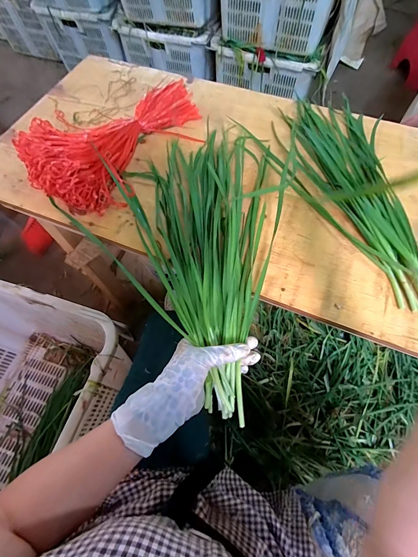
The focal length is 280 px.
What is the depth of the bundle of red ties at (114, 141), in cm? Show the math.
Endpoints: (20, 160), (199, 113)
Physical span ≈ 33.2 cm
Span in the image = √((199 − 20)² + (160 − 113)²) = 185 px
Depth = focal length × physical span / span in the image = 280 × 33.2 / 185 = 50.2 cm
